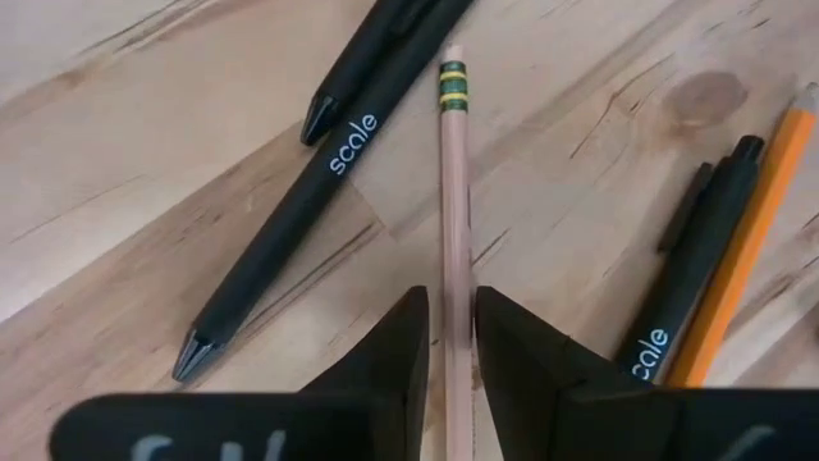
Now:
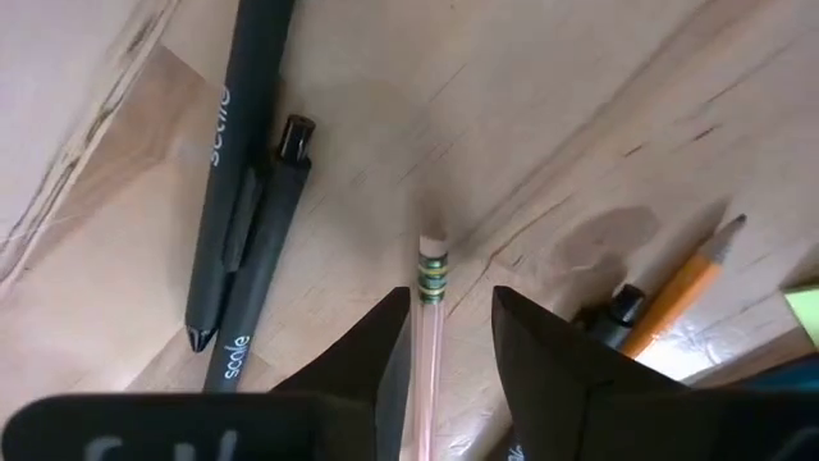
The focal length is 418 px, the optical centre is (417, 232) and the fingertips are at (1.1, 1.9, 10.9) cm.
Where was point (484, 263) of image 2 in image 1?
[604, 105]
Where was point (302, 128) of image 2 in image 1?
out of view
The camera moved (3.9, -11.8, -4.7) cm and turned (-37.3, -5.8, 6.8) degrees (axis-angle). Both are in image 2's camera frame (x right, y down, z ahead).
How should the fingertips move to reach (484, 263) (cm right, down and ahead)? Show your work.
In image 1: (604, 105)
Lens distortion: small
With the camera's turn undone = (604, 105) rotated by (37.3, 5.8, -6.8) degrees = (763, -439)
Disparity in y = -439 - 263 = -702 px
Pixels from centre = -439 - 232 = -671 px
Depth = (focal length * move down - pixels from centre * move ahead) / disparity = (418 * (-11.8) - (-671) * (-4.7)) / (-702) = (-4932.4 - 3153.7) / (-702) = -8086.1 / (-702) = 11.5 cm
Right of the camera = (x - centre x) * depth / focal length = (484 - 417) * 11.5 / 418 = 1.8 cm
Down from the camera = (y - centre y) * depth / focal length = (263 - 232) * 11.5 / 418 = 0.9 cm
From the fingertips = (right, down, depth) - fingertips = (1.8, 0.9, 11.5) - (1.1, 1.9, 10.9) = (0.7, -1.0, 0.6) cm
Between the fingers? maybe
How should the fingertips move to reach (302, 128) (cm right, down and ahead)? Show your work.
In image 1: out of view, so can't triangulate
Estimated depth ~ 9.0 cm
Right of the camera = (x - centre x) * depth / focal length = (302 - 417) * 9.0 / 418 = -2.5 cm
Down from the camera = (y - centre y) * depth / focal length = (128 - 232) * 9.0 / 418 = -2.2 cm
From the fingertips = (right, down, depth) - fingertips = (-2.5, -2.2, 9.0) - (1.1, 1.9, 10.9) = (-3.6, -4.1, -1.9) cm
Between the fingers? no
